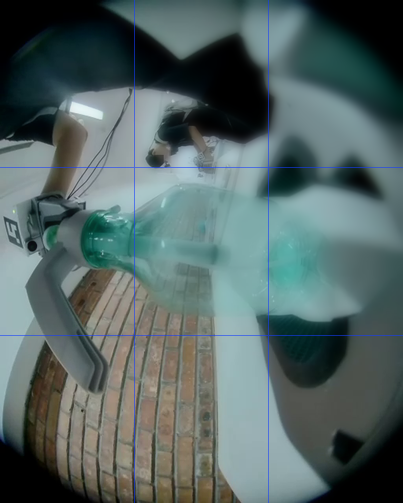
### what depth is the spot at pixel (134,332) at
14.4 inches.

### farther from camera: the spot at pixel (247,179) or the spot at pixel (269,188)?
The spot at pixel (247,179).

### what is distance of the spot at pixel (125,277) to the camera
22.2 inches.

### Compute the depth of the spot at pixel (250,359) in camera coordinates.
6.4 inches.

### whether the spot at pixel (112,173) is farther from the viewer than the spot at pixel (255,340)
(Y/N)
Y.

